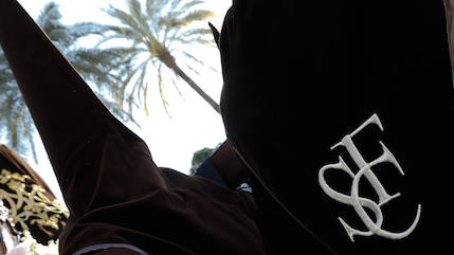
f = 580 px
1. Checking: how far is the white embroidered monogram near (x=355, y=196) from the pointed hood near (x=113, y=160)?
That's roughly 73.2 cm.
2. So which is further, the surface at (x=302, y=19) or the pointed hood near (x=113, y=160)?
I think the pointed hood near (x=113, y=160).
3. Which is farther out, the surface at (x=371, y=36) or the surface at (x=71, y=122)?
the surface at (x=71, y=122)
4. what is distance between the surface at (x=325, y=78) and the surface at (x=71, y=122)
Roughly 77.4 cm.
